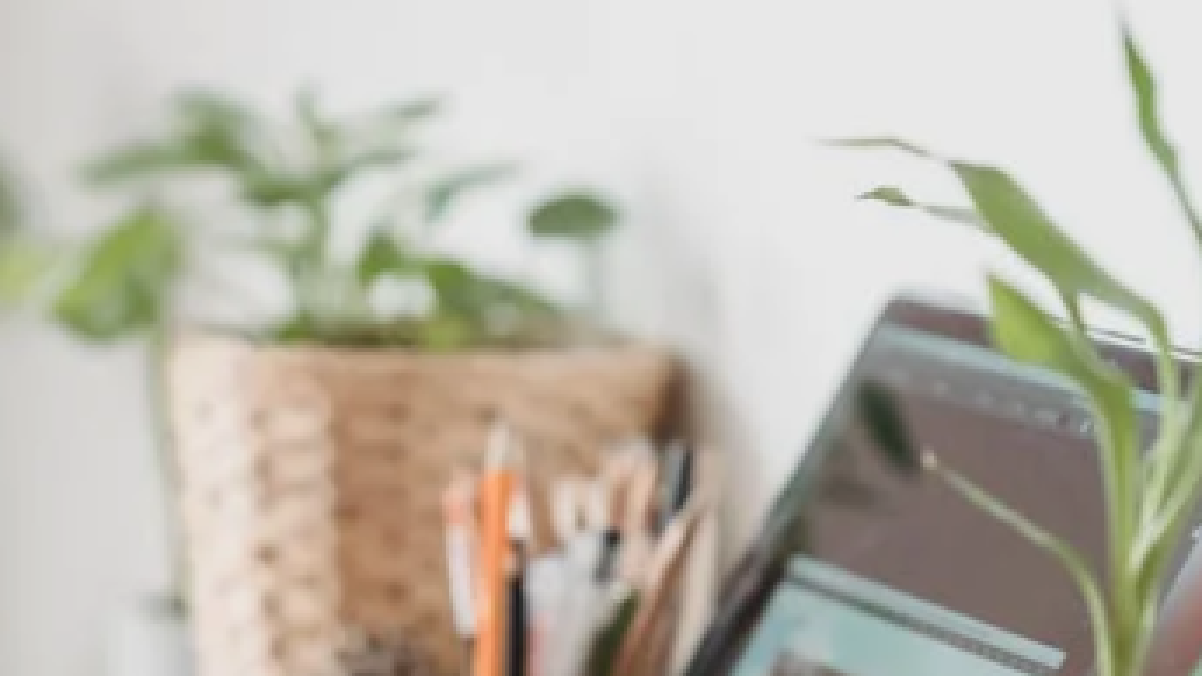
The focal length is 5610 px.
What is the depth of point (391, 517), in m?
1.63
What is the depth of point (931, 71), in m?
1.49
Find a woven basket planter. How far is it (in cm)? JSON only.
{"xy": [353, 500], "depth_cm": 163.2}
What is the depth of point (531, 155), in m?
1.75
